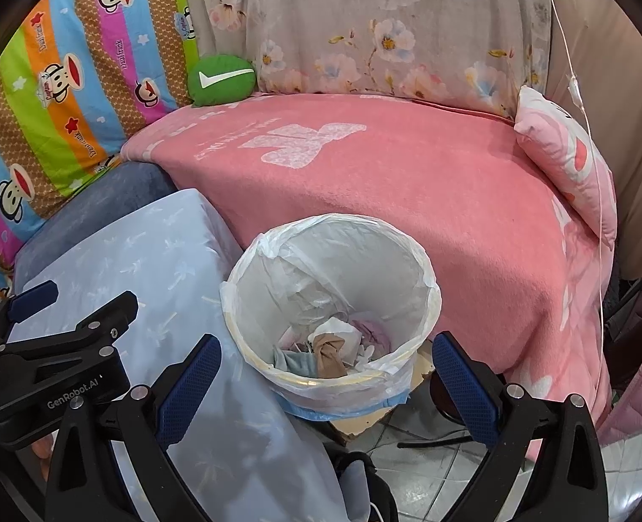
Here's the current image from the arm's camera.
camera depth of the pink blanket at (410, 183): 38.5 centimeters
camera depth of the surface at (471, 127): 57.0 centimeters
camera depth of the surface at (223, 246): 46.3 centimeters
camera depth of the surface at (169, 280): 33.3 centimeters
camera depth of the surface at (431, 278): 27.9 centimeters
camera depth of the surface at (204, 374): 8.7 centimeters
